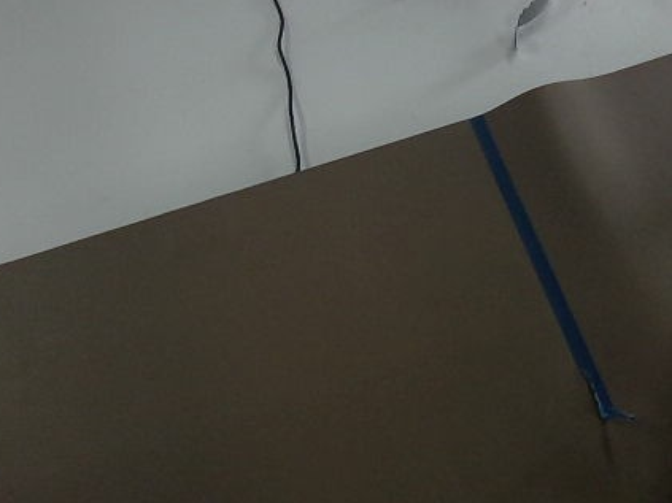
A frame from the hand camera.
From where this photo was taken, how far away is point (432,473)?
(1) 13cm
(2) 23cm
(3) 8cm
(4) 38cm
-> 4
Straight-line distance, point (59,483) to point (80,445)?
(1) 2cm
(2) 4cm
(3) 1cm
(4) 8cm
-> 1
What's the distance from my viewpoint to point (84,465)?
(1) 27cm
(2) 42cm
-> 2
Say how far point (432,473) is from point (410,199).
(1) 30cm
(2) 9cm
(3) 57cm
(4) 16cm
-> 4
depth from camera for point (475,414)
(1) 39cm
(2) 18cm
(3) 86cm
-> 1
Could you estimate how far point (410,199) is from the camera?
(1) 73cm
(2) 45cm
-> 2
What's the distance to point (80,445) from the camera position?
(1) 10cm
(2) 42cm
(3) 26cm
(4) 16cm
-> 2
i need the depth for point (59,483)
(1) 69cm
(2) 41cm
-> 2
